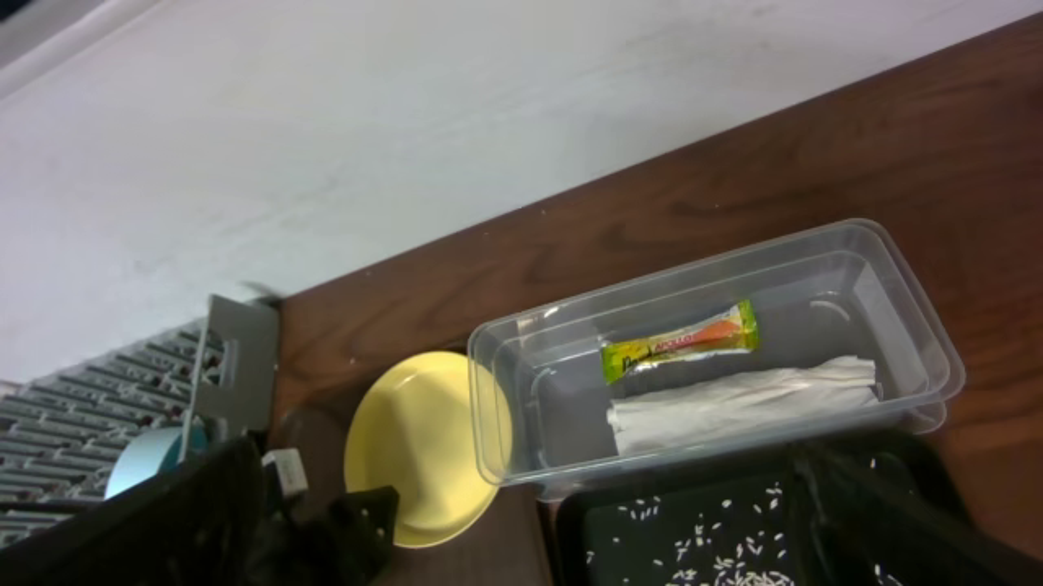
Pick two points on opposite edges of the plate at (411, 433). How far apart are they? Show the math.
Physical size ~ 18.3 cm
Opposite edges: (394, 366), (434, 544)
Size in the image = sqrt((434 - 394)**2 + (544 - 366)**2) = 182 px
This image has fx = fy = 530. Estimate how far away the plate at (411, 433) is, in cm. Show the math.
Distance = focal length * physical size / size in the image = 530 * 18.3 / 182 = 53.3 cm
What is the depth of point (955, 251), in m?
0.42
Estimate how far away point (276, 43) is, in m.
0.42
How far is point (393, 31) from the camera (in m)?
0.42
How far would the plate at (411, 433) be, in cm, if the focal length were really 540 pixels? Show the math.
Distance = focal length * physical size / size in the image = 540 * 18.3 / 182 = 54.3 cm
